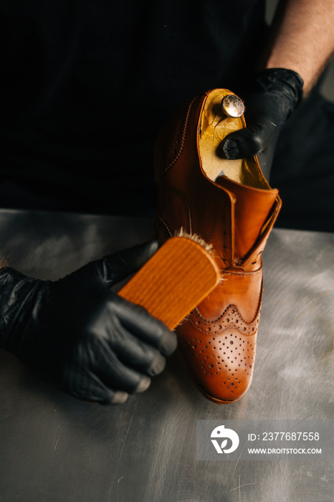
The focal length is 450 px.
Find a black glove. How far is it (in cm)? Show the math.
Pixel: (264, 115)
Endpoints: (244, 157), (286, 69)
Apparent span = √((286 − 244)² + (157 − 69)²) = 98 px
Physical span ≈ 11.0 cm
Depth = focal length × physical span ÷ apparent span = 450 × 11.0 ÷ 98 = 50.5 cm
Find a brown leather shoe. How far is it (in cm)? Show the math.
Pixel: (230, 237)
Endpoints: (202, 95), (232, 401)
Apparent span = √((232 − 202)² + (401 − 95)²) = 307 px
Physical span ≈ 29.0 cm
Depth = focal length × physical span ÷ apparent span = 450 × 29.0 ÷ 307 = 42.5 cm
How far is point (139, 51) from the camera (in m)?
0.490
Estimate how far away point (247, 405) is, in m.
0.436
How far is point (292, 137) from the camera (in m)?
0.604
